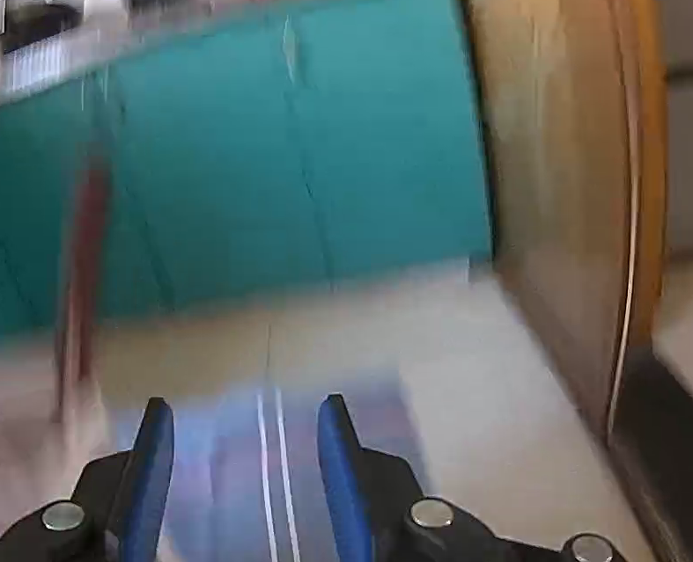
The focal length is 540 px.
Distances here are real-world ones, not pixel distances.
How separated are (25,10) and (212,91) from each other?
1.832 feet

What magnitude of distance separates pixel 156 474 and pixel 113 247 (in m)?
1.259

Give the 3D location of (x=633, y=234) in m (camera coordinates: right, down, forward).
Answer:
(0.399, -0.062, 0.670)

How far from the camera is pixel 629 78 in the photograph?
577mm

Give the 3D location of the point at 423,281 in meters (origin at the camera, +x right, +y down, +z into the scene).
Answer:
(0.197, 0.002, 1.383)

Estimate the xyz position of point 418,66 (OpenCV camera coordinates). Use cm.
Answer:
(17.4, -47.4, 113.8)

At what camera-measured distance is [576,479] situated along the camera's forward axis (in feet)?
2.630

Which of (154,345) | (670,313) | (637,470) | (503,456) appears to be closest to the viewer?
(637,470)

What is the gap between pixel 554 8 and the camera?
0.712 m

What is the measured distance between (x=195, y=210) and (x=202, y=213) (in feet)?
0.058

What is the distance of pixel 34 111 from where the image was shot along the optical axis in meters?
1.059

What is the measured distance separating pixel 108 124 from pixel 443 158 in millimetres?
776

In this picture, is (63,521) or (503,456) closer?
(63,521)

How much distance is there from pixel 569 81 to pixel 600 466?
24.27 inches

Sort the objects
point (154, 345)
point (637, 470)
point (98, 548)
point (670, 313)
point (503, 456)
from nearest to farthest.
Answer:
point (98, 548), point (637, 470), point (503, 456), point (670, 313), point (154, 345)

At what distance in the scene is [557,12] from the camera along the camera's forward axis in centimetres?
70.5

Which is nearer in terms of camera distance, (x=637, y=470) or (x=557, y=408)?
(x=637, y=470)

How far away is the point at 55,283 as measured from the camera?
1240 mm

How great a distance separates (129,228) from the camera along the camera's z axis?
1.213m

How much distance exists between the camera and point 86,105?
42.39 inches

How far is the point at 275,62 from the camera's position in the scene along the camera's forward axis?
1.096 meters

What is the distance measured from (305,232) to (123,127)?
49.2 centimetres

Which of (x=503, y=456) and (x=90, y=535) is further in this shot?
(x=503, y=456)
